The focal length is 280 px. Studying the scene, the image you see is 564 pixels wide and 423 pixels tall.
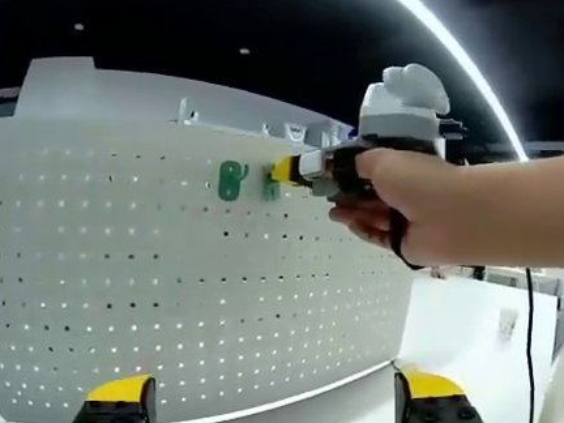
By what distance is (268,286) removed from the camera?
1.076 ft

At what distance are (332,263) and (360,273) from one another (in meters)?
0.07

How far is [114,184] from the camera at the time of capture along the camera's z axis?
23.5cm

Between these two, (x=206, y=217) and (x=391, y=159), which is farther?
(x=206, y=217)

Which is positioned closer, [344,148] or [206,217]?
[344,148]

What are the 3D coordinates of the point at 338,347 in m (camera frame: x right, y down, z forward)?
(0.094, 0.217, 0.399)

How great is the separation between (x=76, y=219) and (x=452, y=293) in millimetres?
1502

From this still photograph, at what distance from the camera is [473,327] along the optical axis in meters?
0.68

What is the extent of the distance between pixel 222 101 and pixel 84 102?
4.933 feet

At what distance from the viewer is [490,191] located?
0.439ft

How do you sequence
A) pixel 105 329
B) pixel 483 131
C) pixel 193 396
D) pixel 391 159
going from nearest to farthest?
1. pixel 391 159
2. pixel 105 329
3. pixel 193 396
4. pixel 483 131

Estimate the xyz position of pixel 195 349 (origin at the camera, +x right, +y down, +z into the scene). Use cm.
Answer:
(-10.0, 15.6, 27.7)

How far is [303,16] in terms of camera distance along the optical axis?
1.94 m

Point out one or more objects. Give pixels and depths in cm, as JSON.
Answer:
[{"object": "white table", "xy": [464, 324], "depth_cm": 71.1}, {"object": "white pegboard", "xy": [176, 272], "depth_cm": 27.0}]

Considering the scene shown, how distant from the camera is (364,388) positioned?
39.2 cm

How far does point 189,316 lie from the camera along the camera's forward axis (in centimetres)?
27.6

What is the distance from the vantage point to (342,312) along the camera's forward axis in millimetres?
399

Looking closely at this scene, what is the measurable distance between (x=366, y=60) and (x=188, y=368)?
117.07 inches
